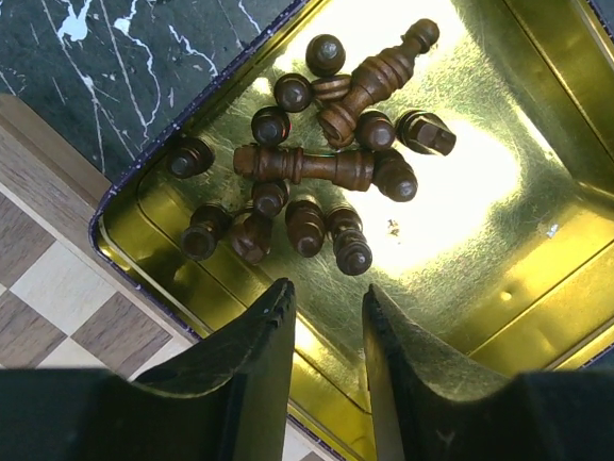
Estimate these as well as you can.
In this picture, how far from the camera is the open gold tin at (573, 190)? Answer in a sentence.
Along the camera's viewing axis, the open gold tin at (573, 190) is 0.202 m out.
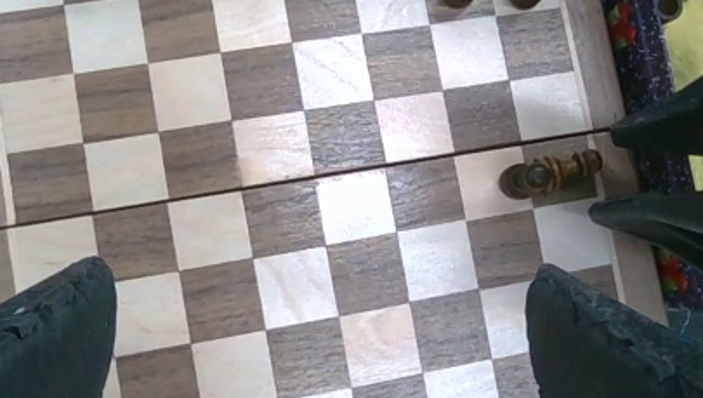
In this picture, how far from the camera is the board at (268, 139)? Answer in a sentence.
Along the camera's viewing axis, the board at (268, 139) is 0.315 m out.
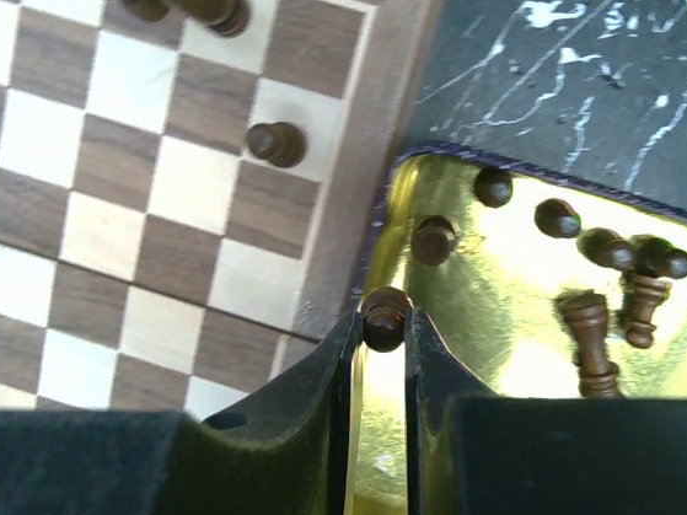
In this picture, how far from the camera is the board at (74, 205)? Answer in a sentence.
Along the camera's viewing axis, the board at (74, 205) is 0.215 m out.
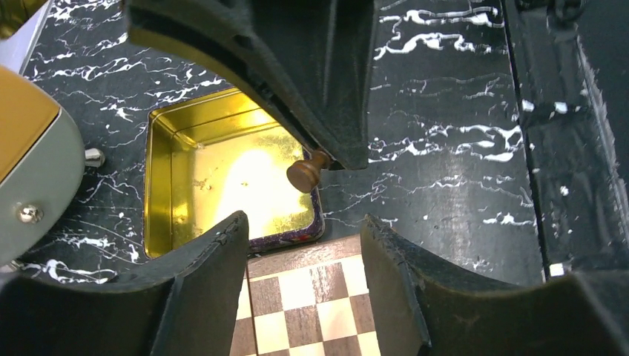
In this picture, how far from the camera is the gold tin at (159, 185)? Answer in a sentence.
Along the camera's viewing axis, the gold tin at (159, 185) is 0.350 m out.
